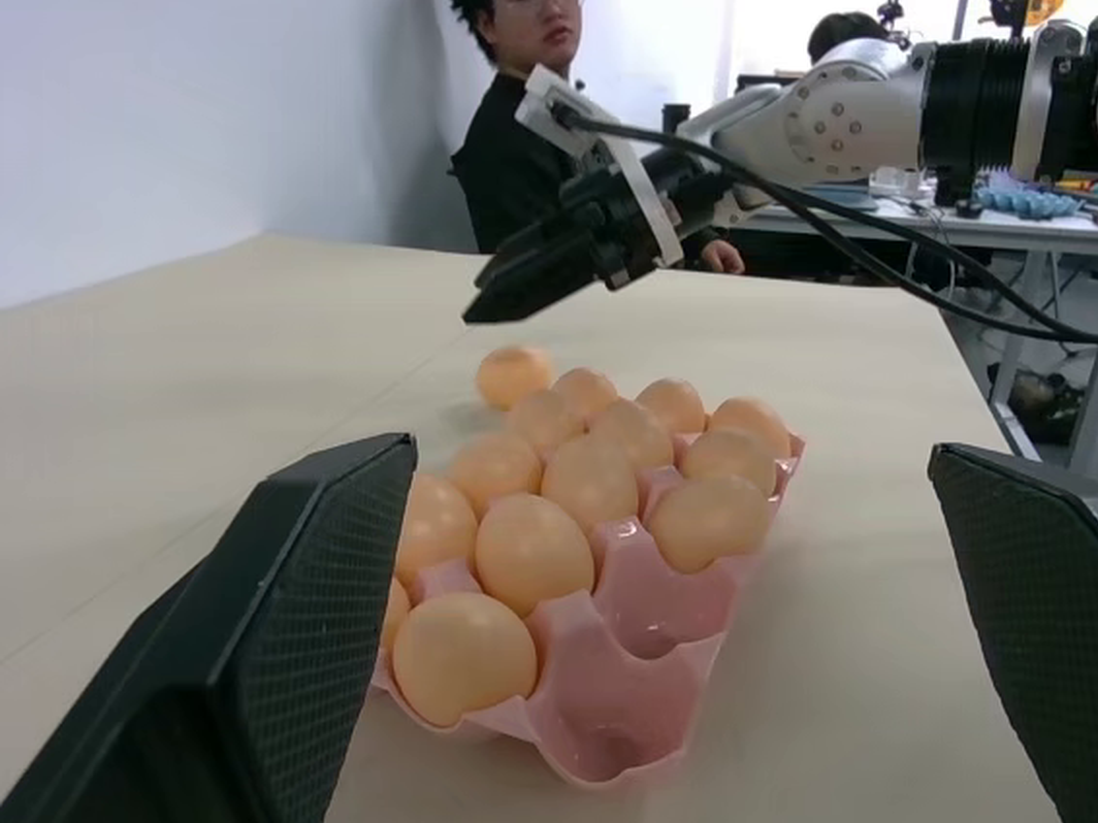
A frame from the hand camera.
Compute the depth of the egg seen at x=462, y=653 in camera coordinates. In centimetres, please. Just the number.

20.1

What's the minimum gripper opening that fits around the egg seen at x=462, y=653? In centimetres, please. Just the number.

3.6

